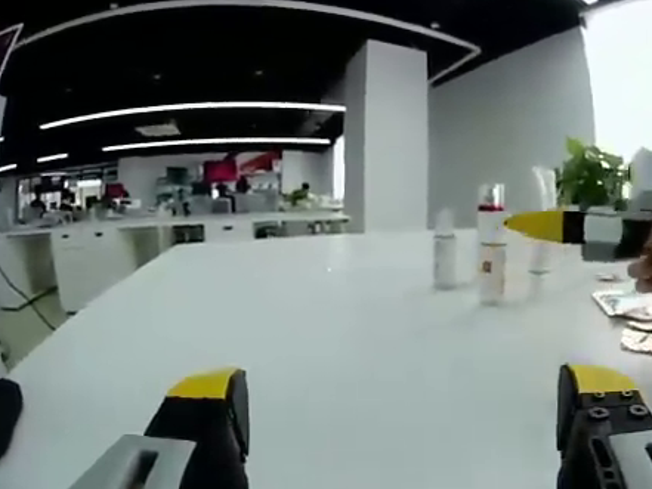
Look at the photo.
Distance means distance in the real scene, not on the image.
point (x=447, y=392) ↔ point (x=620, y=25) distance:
277 centimetres
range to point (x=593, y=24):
130 centimetres
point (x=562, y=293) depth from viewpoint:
36 centimetres
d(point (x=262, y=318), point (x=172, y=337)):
12 centimetres
